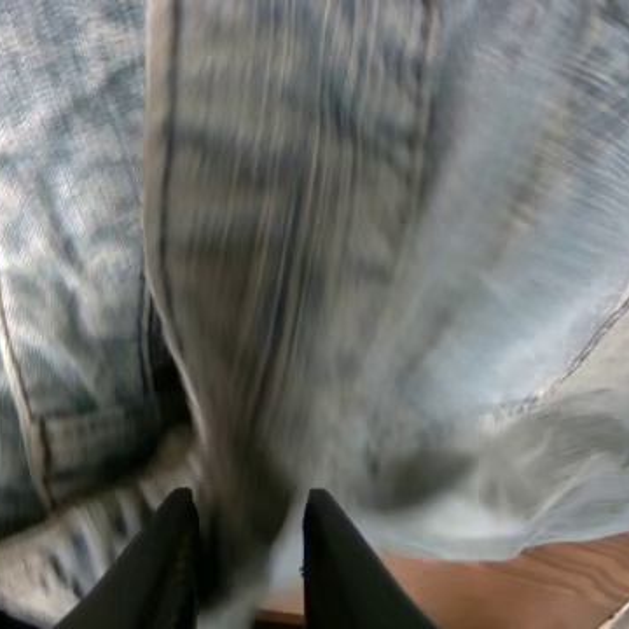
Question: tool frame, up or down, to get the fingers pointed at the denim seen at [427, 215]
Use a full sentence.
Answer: In the gripper frame, the vertical direction toward the denim seen at [427, 215] is up.

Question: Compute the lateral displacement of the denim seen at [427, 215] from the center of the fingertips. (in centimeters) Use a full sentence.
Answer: In the left-right direction, the denim seen at [427, 215] is displaced from the claw by 5.5 centimeters right.

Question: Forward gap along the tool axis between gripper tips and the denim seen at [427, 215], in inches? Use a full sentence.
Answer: The remaining forward travel before the fingers are even with the denim seen at [427, 215] is 4.2 inches.

